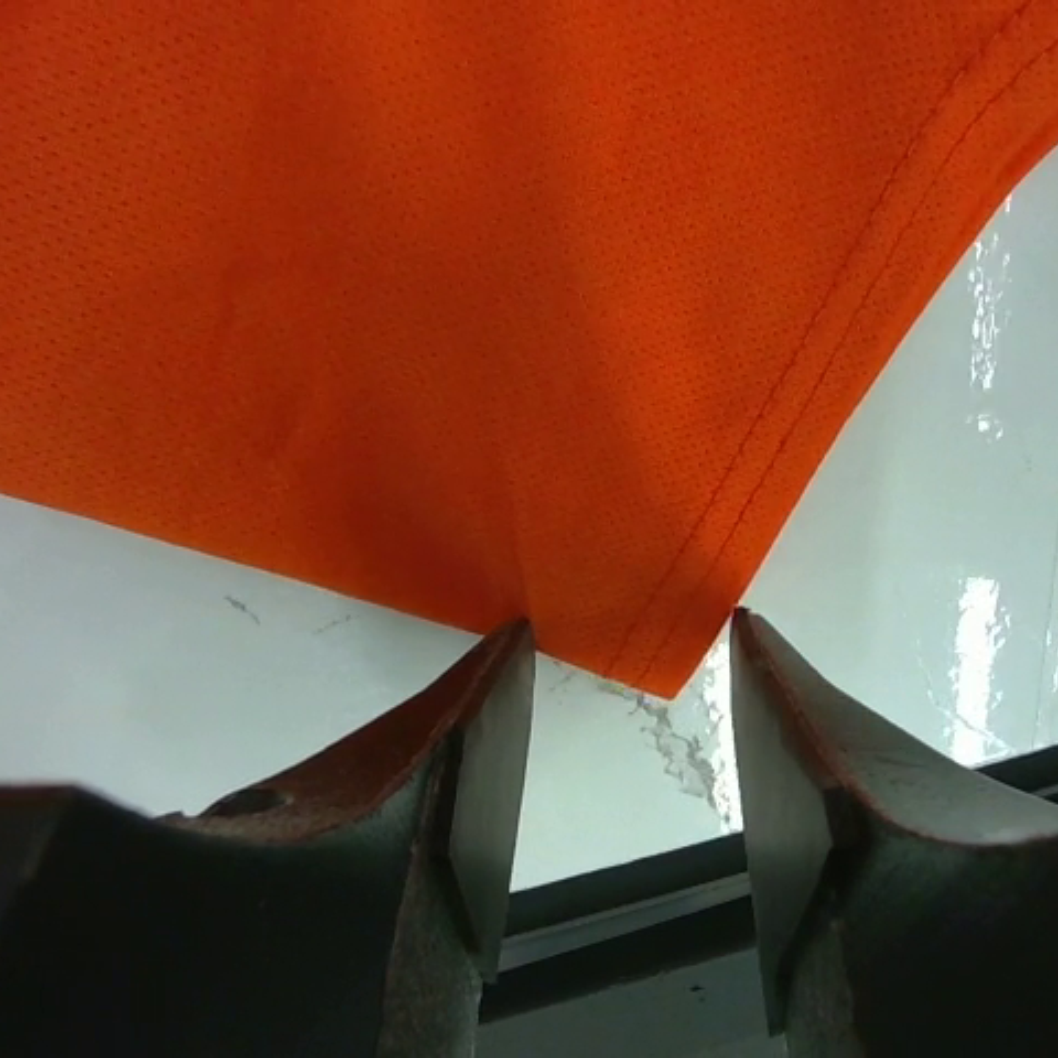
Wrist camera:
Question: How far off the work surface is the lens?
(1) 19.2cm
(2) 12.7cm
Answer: 2

